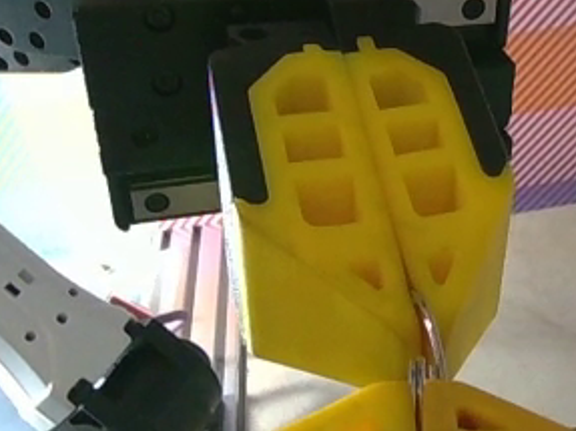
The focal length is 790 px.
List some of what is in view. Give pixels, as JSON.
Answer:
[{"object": "keyring", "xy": [426, 343]}]

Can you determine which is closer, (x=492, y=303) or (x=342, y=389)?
(x=492, y=303)

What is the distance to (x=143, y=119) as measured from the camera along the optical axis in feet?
0.579

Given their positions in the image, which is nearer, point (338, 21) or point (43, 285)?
point (338, 21)

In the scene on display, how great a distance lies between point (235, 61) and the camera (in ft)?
0.505

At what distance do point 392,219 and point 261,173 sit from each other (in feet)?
0.076

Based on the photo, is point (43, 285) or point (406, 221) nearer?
point (406, 221)

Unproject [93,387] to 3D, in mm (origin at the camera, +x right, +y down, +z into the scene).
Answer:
(-101, 90, 449)

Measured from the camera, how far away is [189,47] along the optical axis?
16.9cm

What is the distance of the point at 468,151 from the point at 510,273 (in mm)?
561

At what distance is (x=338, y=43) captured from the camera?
0.524 ft

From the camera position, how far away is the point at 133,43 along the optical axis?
166 mm

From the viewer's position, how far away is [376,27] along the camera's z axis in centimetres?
16.1

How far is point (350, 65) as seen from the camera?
0.501 feet

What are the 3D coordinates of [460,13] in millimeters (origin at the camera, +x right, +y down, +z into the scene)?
(42, -49, 184)

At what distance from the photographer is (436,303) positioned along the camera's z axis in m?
0.123

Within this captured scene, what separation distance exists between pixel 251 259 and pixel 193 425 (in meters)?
0.361

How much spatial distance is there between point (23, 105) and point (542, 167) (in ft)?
1.618
